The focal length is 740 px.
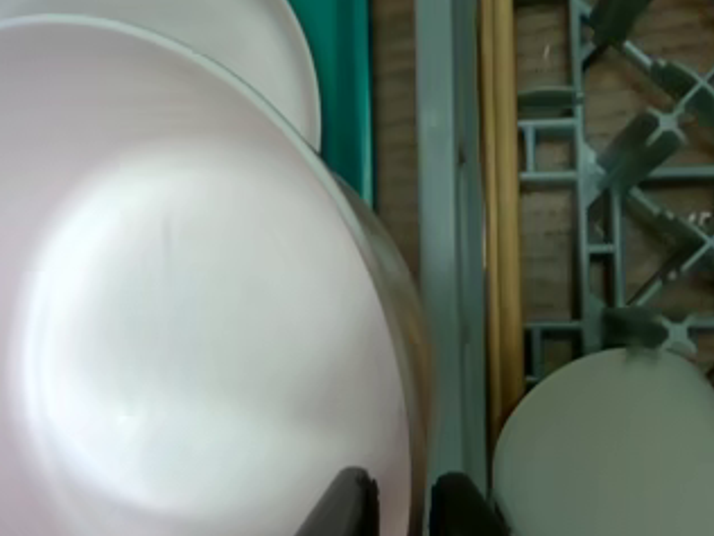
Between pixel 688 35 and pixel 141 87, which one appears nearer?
pixel 141 87

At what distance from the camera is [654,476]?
6.87 inches

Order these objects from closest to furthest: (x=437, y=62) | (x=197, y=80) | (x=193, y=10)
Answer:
(x=197, y=80)
(x=437, y=62)
(x=193, y=10)

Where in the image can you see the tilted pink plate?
(73, 335)

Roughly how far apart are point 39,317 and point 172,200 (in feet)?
0.129

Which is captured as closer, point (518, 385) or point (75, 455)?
point (75, 455)

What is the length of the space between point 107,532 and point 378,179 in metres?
0.167

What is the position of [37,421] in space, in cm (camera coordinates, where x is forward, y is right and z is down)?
(15.4, -6.5, 3.1)

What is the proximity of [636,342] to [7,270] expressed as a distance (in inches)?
6.07

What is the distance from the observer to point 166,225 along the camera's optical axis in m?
0.141

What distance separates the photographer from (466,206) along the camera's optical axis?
0.197m

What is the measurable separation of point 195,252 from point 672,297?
0.583 feet

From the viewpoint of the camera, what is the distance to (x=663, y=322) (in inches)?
6.83

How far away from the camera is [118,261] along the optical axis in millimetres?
146

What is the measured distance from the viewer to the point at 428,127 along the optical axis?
178 millimetres

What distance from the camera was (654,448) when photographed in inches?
7.06

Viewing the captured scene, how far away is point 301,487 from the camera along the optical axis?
0.139 meters

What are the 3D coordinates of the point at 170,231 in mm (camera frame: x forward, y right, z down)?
(142, -35, -7)
